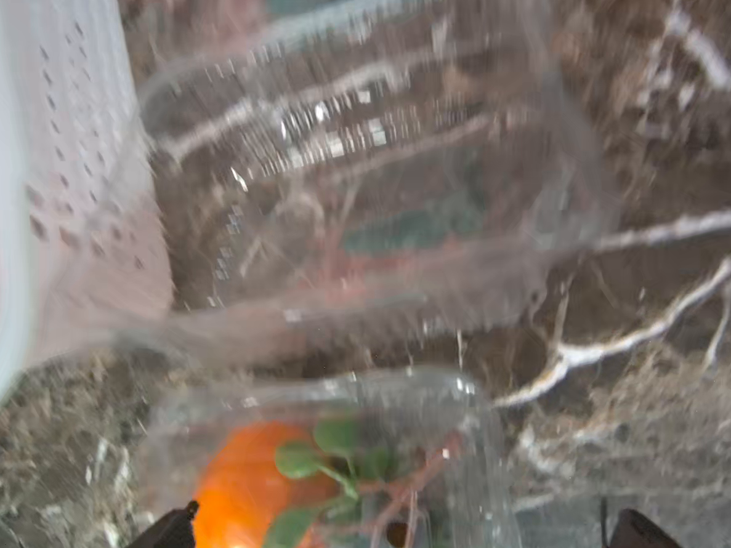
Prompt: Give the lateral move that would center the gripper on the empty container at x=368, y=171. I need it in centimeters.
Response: 1.7cm to the left

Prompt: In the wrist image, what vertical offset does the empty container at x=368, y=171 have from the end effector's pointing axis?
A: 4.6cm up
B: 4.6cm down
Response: A: 4.6cm up

